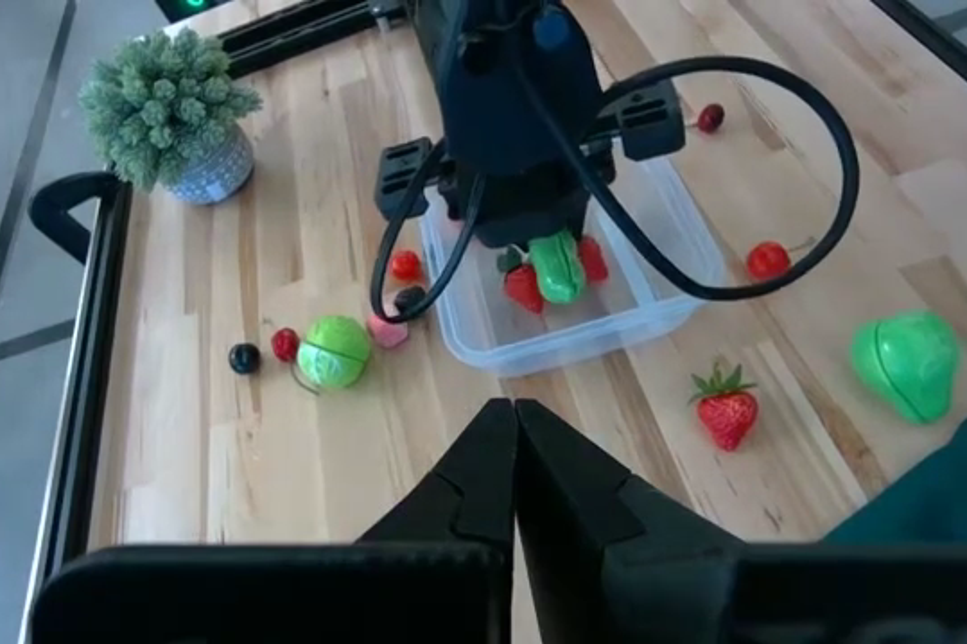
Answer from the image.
direction to move the larger green fruit seen at (906, 356) to reach the round green fruit seen at (332, 352), left or right: left
Which way the larger green fruit seen at (906, 356) moves to reach the strawberry seen at (725, 404), left or right in the image: left.
